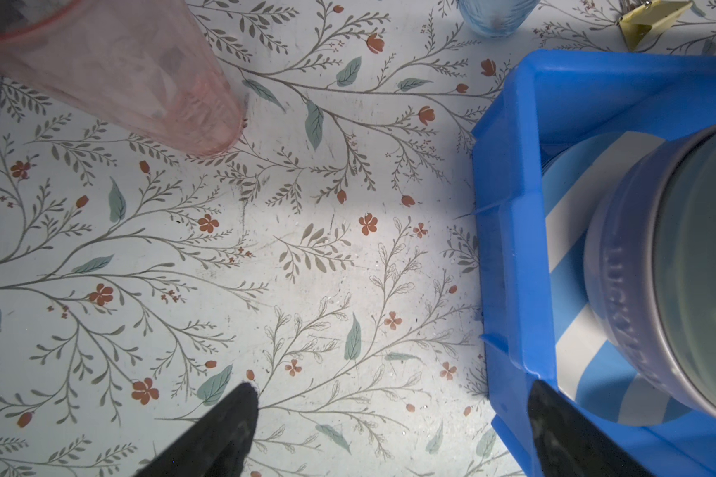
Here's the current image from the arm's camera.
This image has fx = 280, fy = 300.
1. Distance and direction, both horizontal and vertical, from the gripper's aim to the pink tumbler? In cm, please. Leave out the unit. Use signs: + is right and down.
-10.8, -10.1
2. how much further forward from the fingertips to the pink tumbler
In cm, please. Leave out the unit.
6.9
